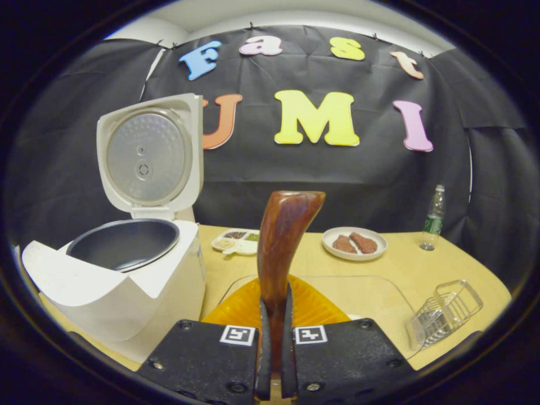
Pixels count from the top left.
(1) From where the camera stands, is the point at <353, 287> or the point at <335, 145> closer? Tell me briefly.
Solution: The point at <353, 287>.
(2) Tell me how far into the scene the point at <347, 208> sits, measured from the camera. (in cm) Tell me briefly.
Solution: Roughly 68.8 centimetres from the viewpoint.
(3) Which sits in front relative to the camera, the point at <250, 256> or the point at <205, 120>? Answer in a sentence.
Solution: The point at <250, 256> sits closer.
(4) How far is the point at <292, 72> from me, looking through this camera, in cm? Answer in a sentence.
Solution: Its depth is about 63.3 centimetres.
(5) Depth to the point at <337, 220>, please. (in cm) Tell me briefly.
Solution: Depth: 69.9 centimetres.
